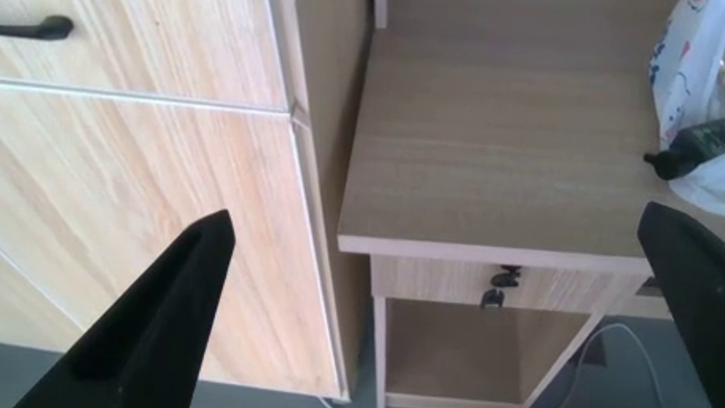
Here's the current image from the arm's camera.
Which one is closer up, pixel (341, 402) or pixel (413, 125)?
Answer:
Pixel (413, 125) is closer to the camera.
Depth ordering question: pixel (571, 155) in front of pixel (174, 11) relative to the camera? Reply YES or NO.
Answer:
NO
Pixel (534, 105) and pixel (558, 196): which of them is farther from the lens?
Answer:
Pixel (534, 105), by depth.
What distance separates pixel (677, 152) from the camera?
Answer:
The depth is 0.506 m.
